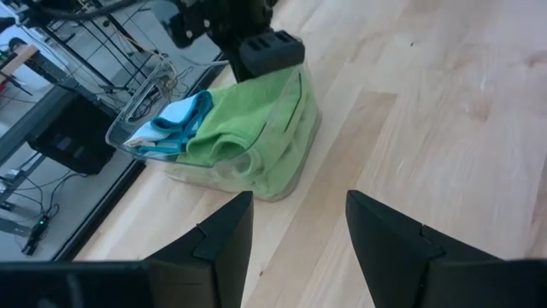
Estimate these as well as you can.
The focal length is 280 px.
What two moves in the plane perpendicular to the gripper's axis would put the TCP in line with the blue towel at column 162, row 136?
0.152 m to the left and 0.038 m down

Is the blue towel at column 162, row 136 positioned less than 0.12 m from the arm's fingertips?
no

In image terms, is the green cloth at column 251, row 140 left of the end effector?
yes

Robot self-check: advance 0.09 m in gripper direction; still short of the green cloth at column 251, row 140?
yes

